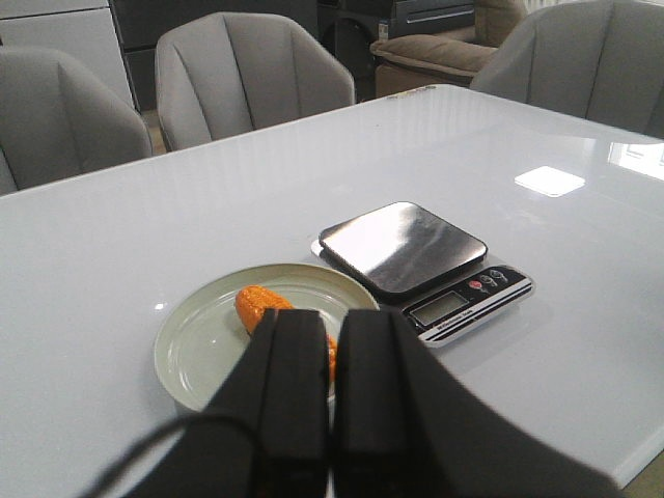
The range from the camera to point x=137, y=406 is 41.5 centimeters.
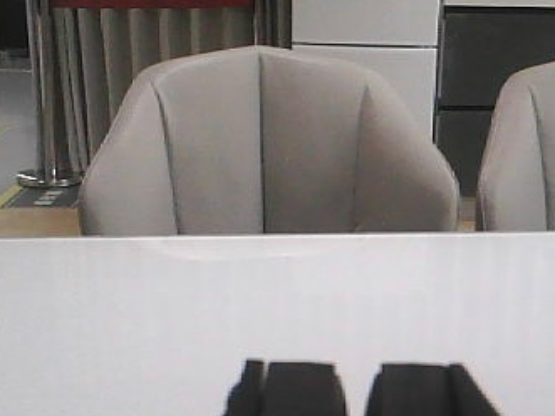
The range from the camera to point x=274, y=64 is 116.5 centimeters.
